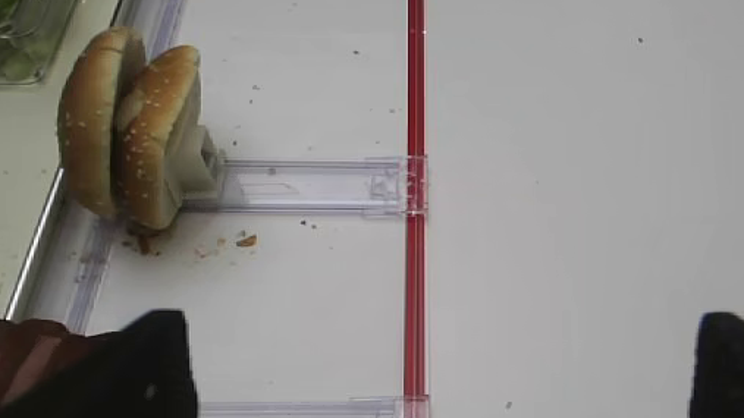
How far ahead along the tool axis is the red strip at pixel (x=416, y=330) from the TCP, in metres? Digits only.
0.203
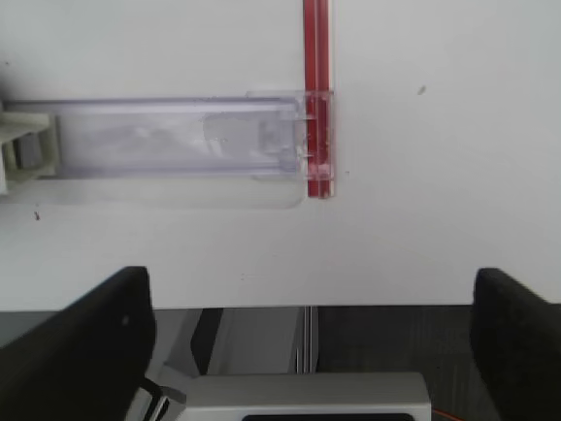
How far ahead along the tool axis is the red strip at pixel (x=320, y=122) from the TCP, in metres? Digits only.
0.099
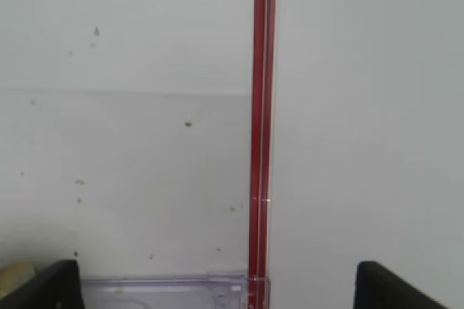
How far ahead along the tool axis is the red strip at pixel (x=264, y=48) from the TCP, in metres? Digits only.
0.116
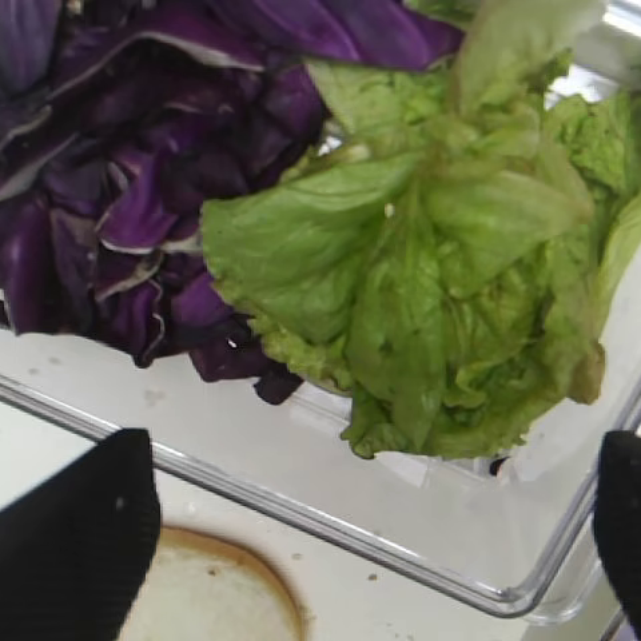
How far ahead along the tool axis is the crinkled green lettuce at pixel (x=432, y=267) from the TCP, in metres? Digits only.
0.055
